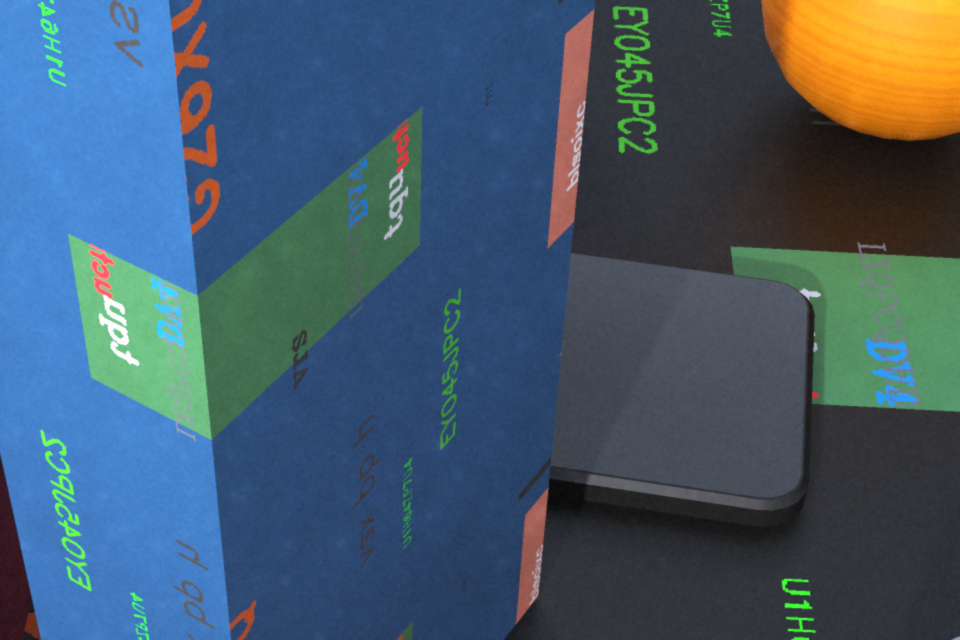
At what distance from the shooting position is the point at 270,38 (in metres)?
0.176

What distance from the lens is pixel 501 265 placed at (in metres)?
0.253

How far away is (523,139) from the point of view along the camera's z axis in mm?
242

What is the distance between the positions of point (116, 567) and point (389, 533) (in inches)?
1.75

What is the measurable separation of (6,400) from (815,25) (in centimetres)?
26.4

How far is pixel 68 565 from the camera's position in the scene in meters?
0.237

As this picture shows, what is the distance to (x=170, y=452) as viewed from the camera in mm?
204

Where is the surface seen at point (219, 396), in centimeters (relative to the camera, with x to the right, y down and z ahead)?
(-3.0, 0.9, 19.5)

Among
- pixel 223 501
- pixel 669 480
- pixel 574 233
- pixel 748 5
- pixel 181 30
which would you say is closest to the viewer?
pixel 181 30

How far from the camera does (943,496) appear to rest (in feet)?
1.183

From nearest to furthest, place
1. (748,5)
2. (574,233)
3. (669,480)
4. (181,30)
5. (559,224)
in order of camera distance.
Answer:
(181,30)
(559,224)
(669,480)
(574,233)
(748,5)

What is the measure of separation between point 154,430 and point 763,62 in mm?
317

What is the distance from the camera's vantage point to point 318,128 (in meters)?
0.191

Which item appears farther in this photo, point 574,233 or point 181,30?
point 574,233

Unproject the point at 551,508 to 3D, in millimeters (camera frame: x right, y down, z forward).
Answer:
(15, 39, 354)

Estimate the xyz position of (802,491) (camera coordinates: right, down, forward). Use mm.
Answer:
(67, 36, 350)

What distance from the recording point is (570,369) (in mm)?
373

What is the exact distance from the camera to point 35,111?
0.180 metres

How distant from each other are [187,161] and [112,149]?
0.010 metres

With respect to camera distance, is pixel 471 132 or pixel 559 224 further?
pixel 559 224

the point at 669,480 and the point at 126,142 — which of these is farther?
the point at 669,480

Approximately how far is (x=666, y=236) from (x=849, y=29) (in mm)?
68

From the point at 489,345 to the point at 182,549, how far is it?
0.065m
